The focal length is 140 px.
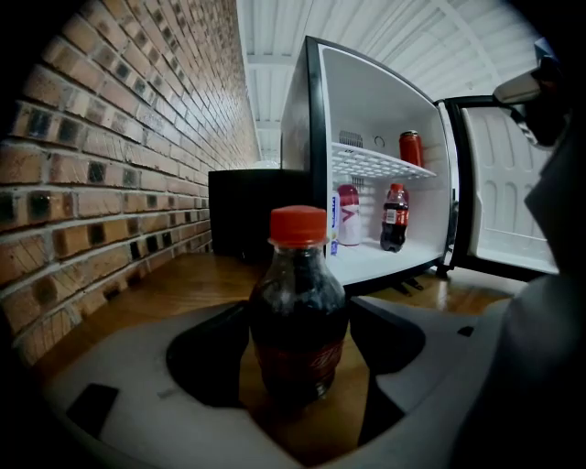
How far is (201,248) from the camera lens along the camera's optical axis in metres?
0.60

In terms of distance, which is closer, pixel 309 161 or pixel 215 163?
pixel 309 161

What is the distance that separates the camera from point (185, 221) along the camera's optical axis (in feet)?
1.55

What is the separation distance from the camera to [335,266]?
246mm

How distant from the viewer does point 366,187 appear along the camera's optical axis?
399 mm

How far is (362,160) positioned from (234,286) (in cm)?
37.4

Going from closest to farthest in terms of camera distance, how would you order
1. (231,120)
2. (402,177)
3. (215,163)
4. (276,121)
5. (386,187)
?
1. (402,177)
2. (386,187)
3. (215,163)
4. (231,120)
5. (276,121)

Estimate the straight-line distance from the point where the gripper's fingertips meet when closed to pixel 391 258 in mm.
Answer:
247

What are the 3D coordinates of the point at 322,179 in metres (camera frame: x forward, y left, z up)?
(0.162, -0.035, 0.066)

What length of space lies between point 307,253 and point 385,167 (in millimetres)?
316

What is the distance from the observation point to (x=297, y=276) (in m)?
0.09

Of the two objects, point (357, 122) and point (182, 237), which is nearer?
point (357, 122)

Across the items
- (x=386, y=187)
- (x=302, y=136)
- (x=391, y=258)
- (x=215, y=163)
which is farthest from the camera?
(x=215, y=163)

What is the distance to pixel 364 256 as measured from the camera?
27.7 cm

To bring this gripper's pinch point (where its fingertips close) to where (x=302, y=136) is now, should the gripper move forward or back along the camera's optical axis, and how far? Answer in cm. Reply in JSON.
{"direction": "forward", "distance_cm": 7.0}

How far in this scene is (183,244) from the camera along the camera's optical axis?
1.497ft

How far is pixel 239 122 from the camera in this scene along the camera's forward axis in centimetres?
110.9

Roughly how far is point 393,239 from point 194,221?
28.73 inches

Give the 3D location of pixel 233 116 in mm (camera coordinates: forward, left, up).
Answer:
(893, 509, 975)

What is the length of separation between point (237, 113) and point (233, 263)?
1.40m

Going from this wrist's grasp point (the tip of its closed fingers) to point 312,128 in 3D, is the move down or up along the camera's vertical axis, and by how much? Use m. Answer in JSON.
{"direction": "up", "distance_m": 0.185}

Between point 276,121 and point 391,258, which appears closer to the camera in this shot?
point 391,258

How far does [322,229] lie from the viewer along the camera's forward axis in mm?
96

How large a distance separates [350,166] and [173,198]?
56.7cm

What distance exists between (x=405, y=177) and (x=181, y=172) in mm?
767

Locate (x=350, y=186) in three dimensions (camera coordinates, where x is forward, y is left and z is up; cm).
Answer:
(33.6, -14.6, 12.3)

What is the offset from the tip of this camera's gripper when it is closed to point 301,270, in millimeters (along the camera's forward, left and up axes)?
(-22, 3, 29)
